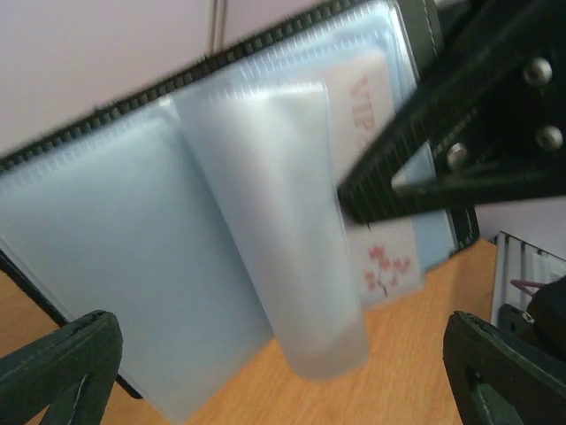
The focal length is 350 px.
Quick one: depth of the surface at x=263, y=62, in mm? 98 mm
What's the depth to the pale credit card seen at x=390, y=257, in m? 0.126 m
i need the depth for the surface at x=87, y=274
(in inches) 4.3 in
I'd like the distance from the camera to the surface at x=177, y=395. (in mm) 133 mm
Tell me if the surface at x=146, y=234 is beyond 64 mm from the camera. Yes
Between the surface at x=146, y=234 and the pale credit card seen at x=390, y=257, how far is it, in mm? 85 mm
